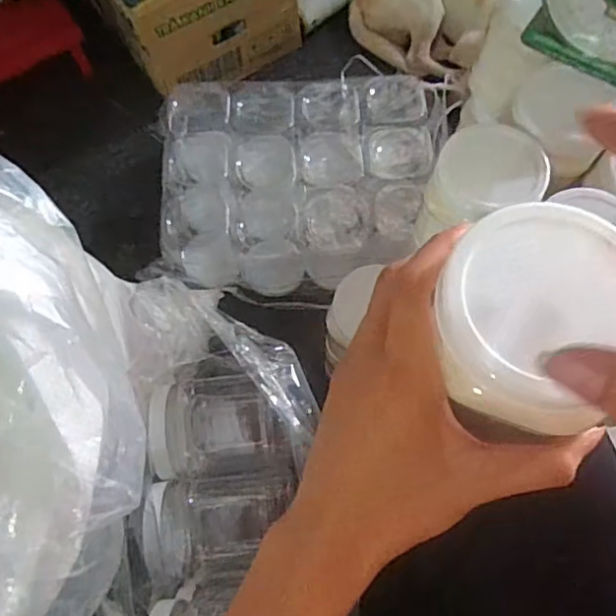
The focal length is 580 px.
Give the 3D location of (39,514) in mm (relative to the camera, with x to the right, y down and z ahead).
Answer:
(-143, 110, 310)

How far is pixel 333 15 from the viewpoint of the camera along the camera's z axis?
1.061 metres

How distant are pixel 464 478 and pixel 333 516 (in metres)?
0.063

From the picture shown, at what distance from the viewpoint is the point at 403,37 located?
1.042 metres

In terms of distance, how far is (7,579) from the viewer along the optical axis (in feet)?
0.939

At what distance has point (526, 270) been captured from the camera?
0.824 ft

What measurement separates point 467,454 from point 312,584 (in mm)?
90

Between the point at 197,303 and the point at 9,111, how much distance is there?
589mm

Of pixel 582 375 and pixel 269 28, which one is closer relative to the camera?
pixel 582 375

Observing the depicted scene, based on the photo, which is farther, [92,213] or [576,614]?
[92,213]

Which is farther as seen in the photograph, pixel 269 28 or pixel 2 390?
pixel 269 28

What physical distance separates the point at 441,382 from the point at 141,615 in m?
0.290

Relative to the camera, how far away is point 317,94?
0.865 m

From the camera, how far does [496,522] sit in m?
0.421

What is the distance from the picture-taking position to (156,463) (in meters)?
0.551

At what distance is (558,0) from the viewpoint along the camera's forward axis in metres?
0.502

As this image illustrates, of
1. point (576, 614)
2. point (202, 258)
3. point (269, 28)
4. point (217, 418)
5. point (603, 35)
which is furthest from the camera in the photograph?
point (269, 28)

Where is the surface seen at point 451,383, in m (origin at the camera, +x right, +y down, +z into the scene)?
(0.065, 0.034, 0.264)

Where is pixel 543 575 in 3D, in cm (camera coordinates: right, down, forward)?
(16.1, 18.2, 39.6)

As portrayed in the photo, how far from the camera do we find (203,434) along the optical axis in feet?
2.071

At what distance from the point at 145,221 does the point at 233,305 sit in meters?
0.212

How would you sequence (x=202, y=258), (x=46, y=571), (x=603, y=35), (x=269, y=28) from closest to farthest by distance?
1. (x=46, y=571)
2. (x=603, y=35)
3. (x=202, y=258)
4. (x=269, y=28)

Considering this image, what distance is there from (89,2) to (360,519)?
1105 mm
